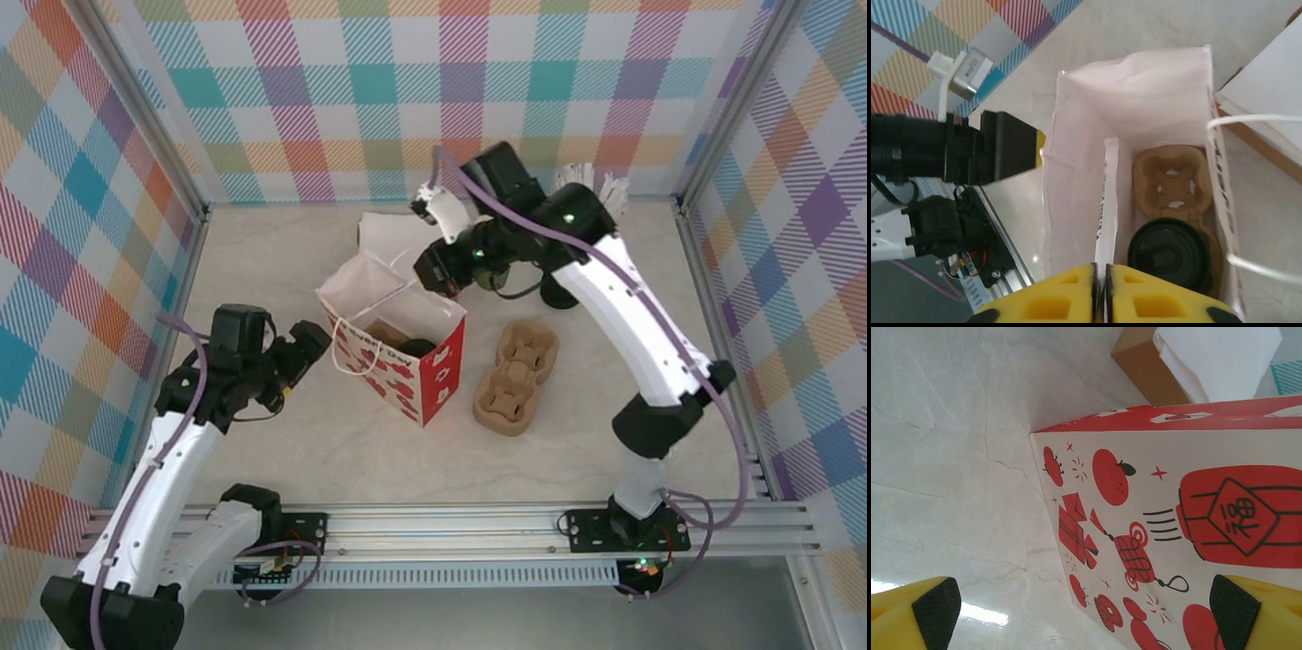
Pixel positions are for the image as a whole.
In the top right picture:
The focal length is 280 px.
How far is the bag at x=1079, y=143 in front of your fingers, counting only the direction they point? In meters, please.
0.174 m.
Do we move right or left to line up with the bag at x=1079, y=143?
Left.
